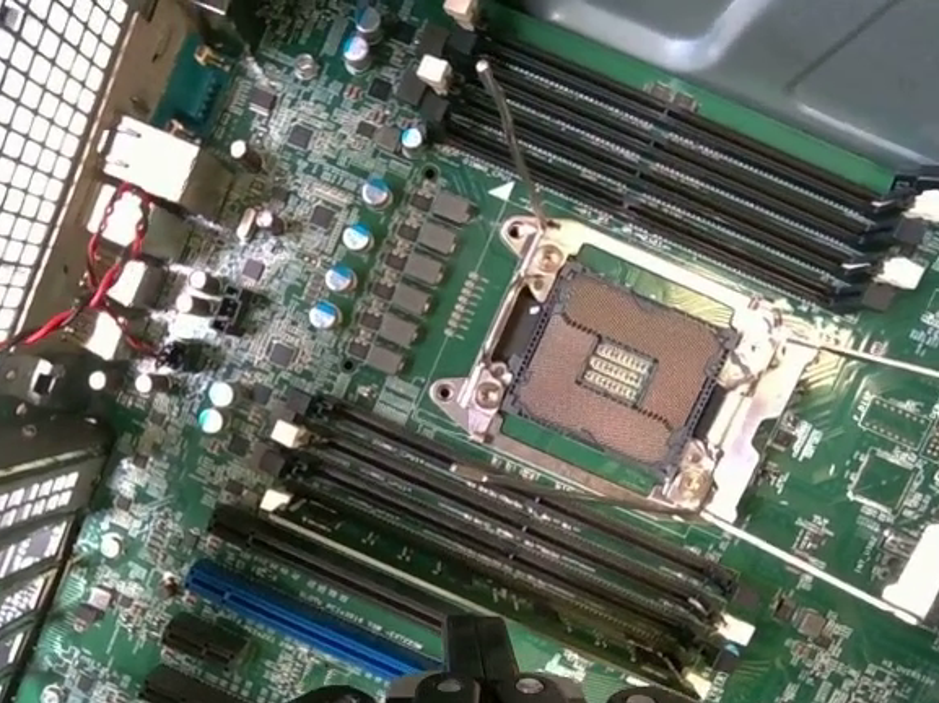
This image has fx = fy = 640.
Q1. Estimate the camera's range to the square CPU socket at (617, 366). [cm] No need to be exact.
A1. roughly 20 cm

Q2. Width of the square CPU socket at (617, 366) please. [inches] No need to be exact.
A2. roughly 2 in

